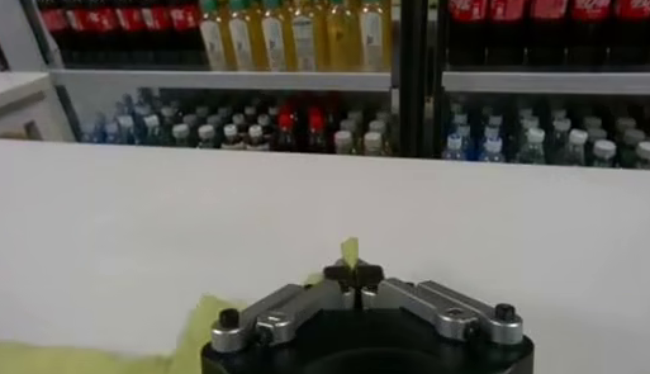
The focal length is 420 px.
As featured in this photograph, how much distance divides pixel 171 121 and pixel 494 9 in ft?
2.722

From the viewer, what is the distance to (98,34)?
1.001 m

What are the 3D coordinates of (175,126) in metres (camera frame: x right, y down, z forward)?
(-0.382, -0.156, 1.091)

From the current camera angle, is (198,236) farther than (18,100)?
No

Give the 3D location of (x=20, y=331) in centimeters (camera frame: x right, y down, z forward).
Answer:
(-18.2, 8.6, 25.8)

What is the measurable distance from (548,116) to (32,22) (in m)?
1.899

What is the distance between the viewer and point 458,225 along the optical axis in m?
0.305

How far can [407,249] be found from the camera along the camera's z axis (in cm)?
28.9

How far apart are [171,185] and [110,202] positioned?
0.169 ft

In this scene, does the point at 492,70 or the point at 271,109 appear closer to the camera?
the point at 492,70

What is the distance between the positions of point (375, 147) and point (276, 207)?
2.078 ft

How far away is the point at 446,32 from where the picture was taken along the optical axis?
0.788m

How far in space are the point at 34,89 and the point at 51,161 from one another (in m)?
0.434

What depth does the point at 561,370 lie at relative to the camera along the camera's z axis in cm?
20.3

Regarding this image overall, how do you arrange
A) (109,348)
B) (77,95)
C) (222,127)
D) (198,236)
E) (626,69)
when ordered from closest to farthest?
(109,348) → (198,236) → (626,69) → (222,127) → (77,95)

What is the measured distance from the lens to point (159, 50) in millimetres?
991

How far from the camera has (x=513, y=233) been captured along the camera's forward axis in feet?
0.956

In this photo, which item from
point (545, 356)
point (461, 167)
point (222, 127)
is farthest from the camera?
point (222, 127)

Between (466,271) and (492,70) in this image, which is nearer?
(466,271)

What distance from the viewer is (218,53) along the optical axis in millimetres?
945

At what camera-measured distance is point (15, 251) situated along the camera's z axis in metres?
0.326

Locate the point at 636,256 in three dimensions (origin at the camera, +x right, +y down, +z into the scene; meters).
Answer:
(0.202, 0.045, 0.262)

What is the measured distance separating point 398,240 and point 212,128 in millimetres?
857
